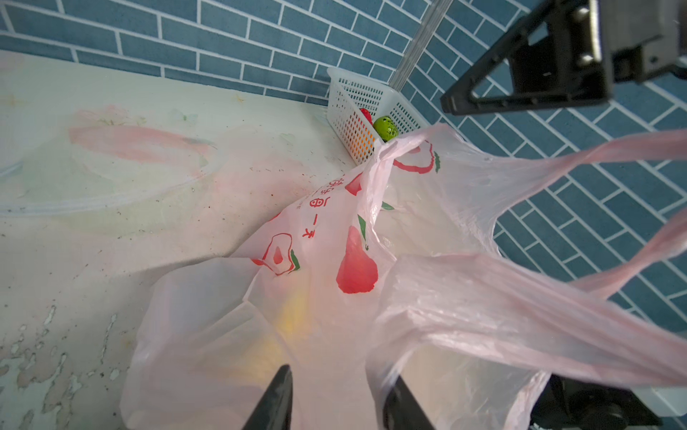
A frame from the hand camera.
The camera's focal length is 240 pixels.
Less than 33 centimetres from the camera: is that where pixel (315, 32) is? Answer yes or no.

no

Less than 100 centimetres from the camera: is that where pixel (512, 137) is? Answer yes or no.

yes

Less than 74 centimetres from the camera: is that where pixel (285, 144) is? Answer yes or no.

yes

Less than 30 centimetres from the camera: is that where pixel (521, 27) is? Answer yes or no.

yes

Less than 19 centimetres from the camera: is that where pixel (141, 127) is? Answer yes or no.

no

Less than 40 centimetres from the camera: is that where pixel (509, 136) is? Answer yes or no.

no

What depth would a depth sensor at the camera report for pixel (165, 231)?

30.0 centimetres

